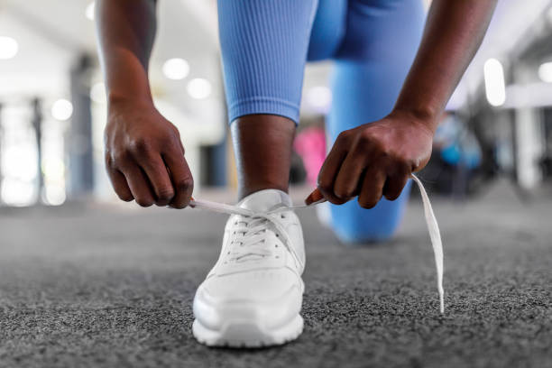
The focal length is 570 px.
the white sneaker at pixel <255, 278> - width - 9 cm
the shoe toe cap at pixel <249, 298> longest visible dimension - 10 cm
